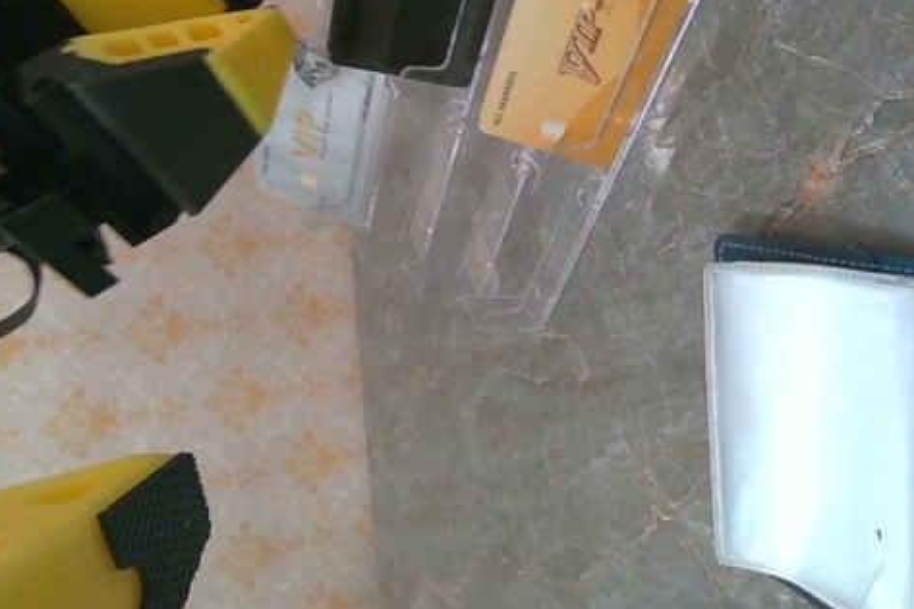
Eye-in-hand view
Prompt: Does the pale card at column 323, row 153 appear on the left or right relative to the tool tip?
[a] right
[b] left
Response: [b] left

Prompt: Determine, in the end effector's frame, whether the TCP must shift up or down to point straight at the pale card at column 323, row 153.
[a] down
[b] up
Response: [a] down

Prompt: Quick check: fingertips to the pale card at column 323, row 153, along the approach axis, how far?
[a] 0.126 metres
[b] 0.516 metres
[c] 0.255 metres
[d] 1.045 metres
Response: [c] 0.255 metres

